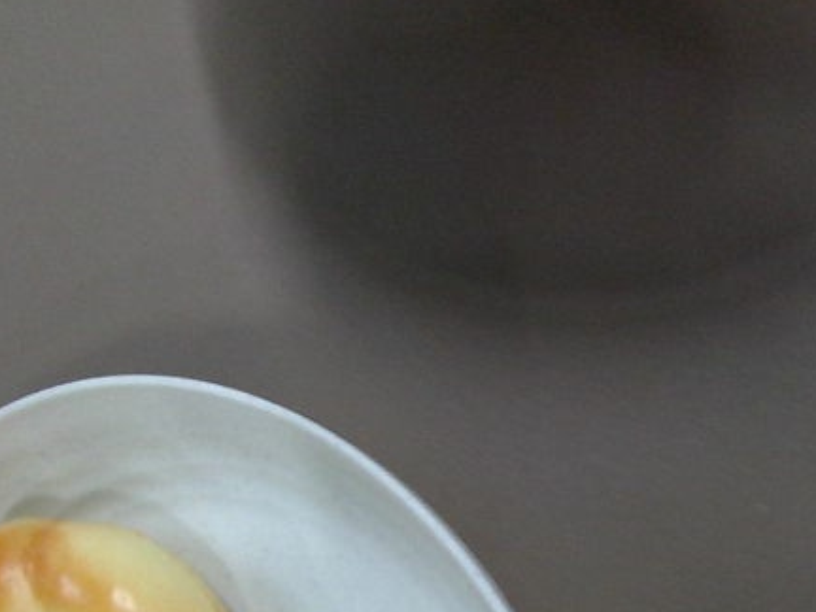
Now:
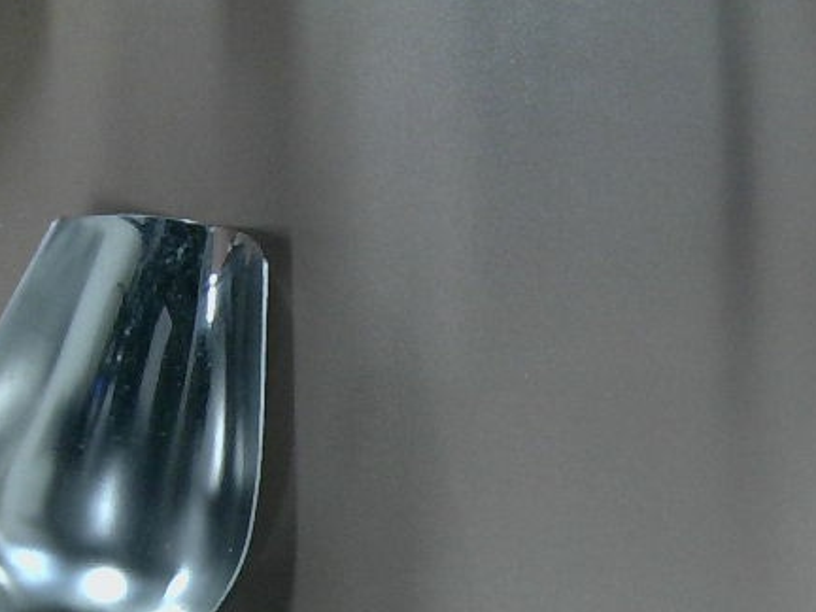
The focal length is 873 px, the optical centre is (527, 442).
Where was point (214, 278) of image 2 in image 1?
out of view
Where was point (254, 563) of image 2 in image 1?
out of view
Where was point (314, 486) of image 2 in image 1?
out of view
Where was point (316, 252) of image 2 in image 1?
out of view
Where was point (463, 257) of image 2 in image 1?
out of view
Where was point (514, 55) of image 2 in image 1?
out of view
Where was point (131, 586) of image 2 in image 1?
out of view
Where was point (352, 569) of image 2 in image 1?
out of view
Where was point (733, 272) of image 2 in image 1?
out of view
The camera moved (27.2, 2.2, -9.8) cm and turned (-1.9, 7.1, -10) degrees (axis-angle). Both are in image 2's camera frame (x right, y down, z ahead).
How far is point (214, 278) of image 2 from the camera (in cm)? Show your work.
In image 1: out of view, so can't triangulate
Depth ≈ 27.5 cm
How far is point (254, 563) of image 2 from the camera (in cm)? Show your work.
In image 1: out of view, so can't triangulate
Depth ≈ 29.0 cm
